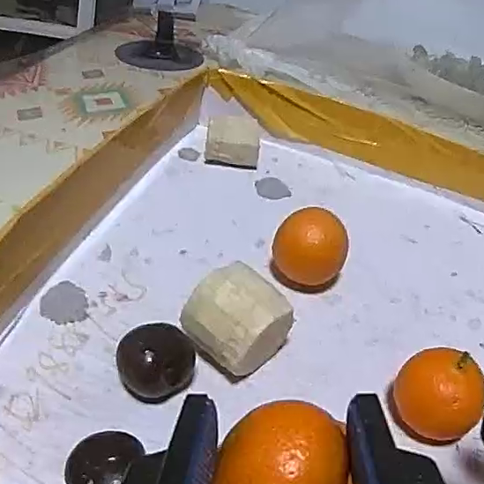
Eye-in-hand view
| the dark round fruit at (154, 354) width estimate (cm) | 3 |
